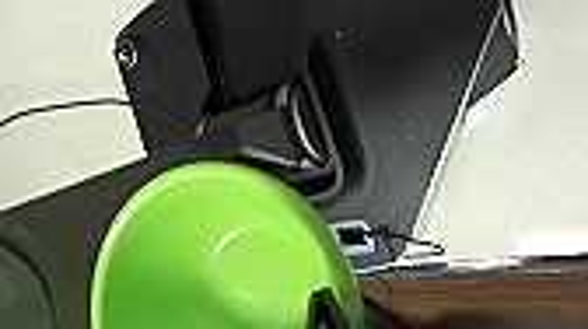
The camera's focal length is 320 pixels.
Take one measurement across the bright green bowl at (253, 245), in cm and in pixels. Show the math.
Actual size ≈ 12.1 cm
Edges: (103, 245), (337, 245)
Size in pixels = 337 - 103 = 234 px
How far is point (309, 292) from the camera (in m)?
0.17
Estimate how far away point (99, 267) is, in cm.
16.2
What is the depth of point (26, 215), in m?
0.23
